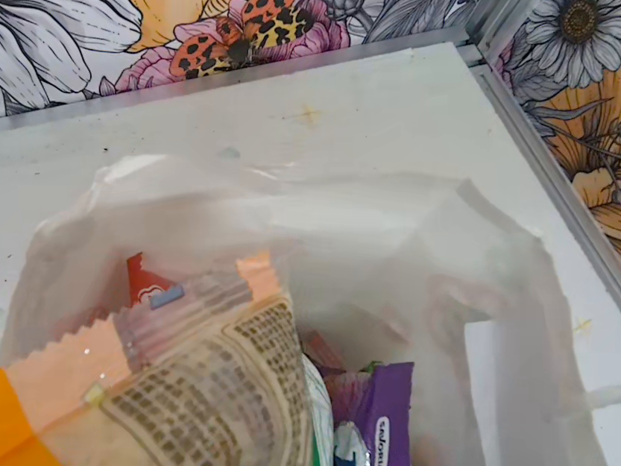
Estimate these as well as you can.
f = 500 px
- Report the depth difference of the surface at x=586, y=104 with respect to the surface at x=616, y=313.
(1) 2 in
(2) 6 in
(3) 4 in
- (3)
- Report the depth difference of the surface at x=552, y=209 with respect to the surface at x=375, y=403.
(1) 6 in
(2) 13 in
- (2)
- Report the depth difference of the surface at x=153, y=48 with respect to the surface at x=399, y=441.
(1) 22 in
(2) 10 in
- (2)
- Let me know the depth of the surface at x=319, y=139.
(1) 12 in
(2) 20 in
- (2)
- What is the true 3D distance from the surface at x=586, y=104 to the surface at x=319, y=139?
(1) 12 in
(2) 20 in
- (1)
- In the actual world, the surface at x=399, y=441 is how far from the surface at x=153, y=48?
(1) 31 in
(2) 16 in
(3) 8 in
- (2)
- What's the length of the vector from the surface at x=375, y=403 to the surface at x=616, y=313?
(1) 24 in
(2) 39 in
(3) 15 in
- (3)
